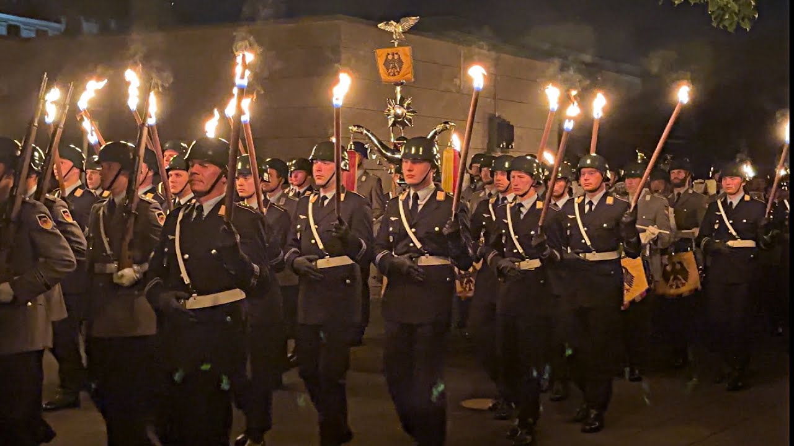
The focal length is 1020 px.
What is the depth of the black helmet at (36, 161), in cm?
672.3
